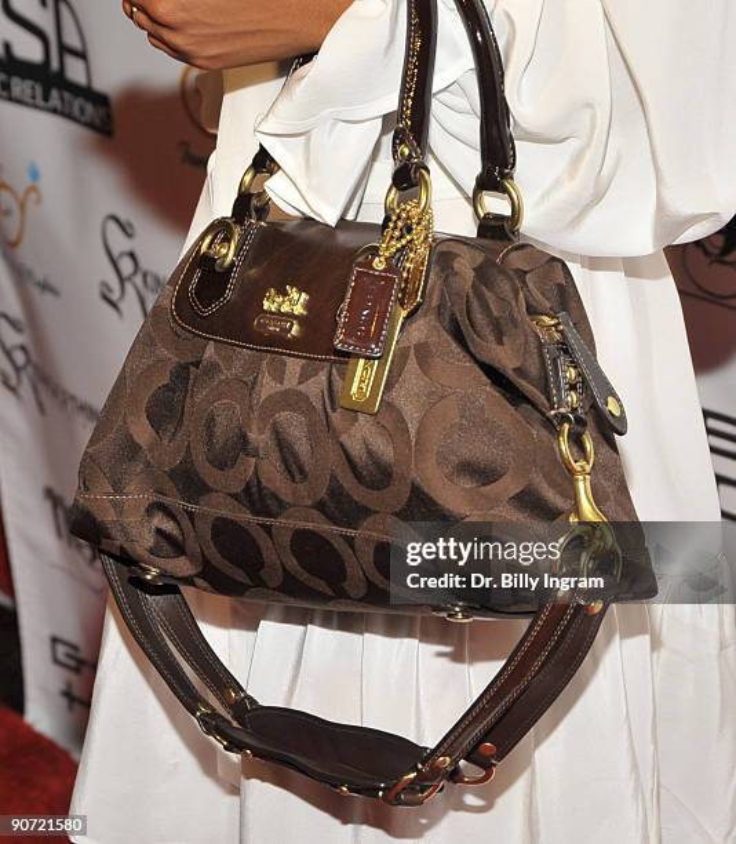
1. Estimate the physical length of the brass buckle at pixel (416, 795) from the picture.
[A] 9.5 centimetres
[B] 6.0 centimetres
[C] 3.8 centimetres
C
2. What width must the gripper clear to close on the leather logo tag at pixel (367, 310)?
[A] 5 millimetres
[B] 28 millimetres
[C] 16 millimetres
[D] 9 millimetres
B
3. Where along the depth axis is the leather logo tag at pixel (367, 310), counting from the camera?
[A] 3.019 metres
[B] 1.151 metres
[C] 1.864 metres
B
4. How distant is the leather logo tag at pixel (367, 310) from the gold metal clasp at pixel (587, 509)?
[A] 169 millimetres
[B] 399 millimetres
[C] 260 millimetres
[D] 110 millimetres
A
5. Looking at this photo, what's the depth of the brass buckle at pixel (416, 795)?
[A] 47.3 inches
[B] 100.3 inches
A
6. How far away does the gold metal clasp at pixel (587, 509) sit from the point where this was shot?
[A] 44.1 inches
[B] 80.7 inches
A
